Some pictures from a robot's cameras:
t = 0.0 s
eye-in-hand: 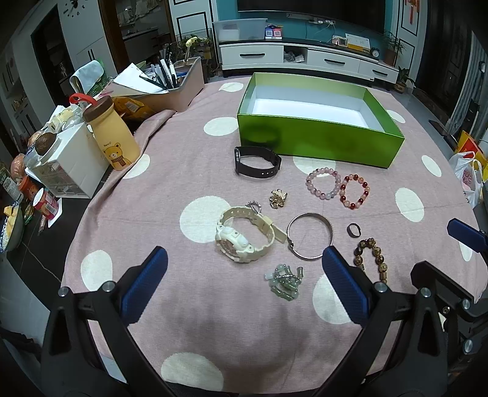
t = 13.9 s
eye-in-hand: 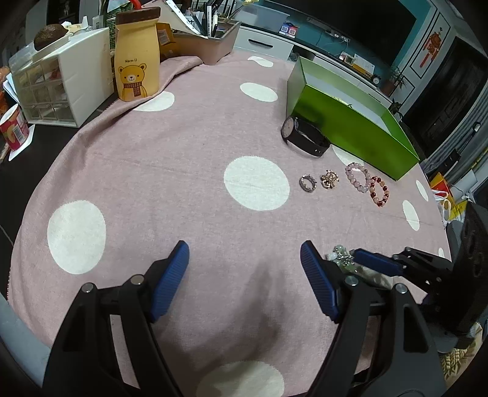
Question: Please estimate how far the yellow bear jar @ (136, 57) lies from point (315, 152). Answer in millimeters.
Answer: 271

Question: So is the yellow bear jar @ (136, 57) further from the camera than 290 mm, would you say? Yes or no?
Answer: no

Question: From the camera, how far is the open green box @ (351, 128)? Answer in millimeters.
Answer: 243

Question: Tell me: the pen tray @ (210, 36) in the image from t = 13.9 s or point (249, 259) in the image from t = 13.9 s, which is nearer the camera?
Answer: point (249, 259) in the image from t = 13.9 s

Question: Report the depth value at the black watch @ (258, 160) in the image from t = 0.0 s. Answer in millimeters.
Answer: 294

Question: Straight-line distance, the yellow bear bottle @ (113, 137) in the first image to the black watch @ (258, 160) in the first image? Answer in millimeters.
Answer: 259

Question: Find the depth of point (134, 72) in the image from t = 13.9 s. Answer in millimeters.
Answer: 179

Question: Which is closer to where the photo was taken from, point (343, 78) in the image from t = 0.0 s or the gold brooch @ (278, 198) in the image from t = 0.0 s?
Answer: gold brooch @ (278, 198) in the image from t = 0.0 s

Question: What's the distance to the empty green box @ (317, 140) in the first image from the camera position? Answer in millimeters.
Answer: 259

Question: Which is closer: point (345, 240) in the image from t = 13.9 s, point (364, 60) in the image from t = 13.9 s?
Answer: point (345, 240) in the image from t = 13.9 s

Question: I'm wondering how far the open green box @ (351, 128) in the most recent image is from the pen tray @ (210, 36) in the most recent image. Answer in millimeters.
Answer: 340

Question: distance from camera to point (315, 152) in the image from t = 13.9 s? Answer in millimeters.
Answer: 233

